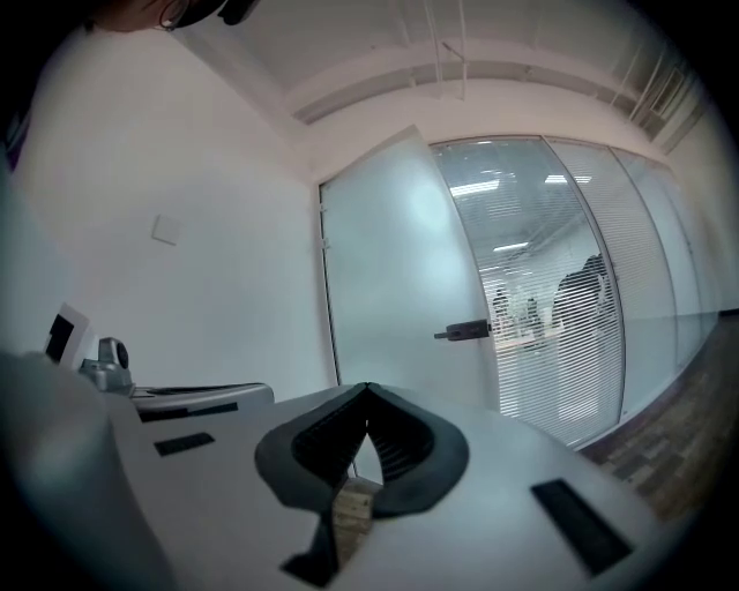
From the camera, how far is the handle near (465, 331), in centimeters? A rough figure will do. 67 cm
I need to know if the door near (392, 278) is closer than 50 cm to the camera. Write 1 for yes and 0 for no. 0
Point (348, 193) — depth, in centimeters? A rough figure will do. 120 cm
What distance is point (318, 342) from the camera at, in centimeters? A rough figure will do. 106 cm
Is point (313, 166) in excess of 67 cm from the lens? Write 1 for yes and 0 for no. 1
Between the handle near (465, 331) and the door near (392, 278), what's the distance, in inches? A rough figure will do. 20 in
